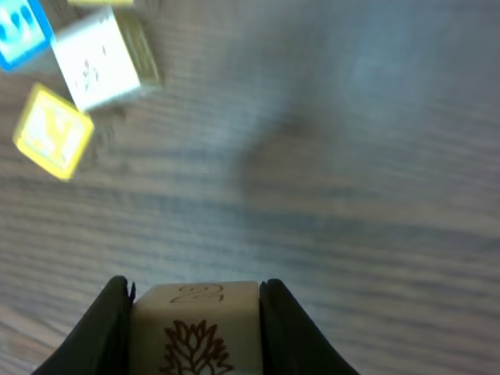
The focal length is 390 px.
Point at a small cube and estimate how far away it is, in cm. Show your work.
Position in the image: (196, 334)
Endpoints: (131, 328), (260, 328)
Apparent size = 260 - 131 = 129 px
Real size ≈ 2.6 cm
Depth = focal length · real size / apparent size = 390 · 2.6 / 129 = 7.9 cm
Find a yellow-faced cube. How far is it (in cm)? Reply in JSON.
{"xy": [54, 129], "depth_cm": 16.7}
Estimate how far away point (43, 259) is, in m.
0.215
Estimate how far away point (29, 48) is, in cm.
16.4
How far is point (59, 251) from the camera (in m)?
0.212
